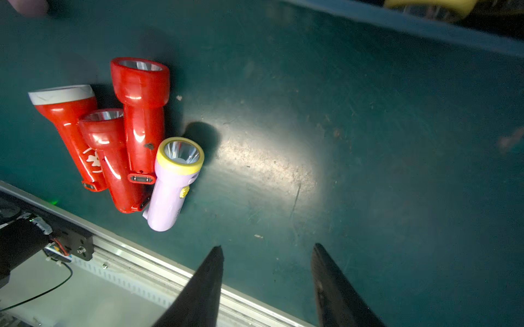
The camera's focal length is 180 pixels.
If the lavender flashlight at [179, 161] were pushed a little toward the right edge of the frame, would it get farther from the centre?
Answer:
no
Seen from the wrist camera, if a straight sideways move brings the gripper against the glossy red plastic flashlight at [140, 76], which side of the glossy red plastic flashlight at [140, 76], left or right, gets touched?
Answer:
right
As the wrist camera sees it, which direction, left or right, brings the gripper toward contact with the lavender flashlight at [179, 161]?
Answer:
left
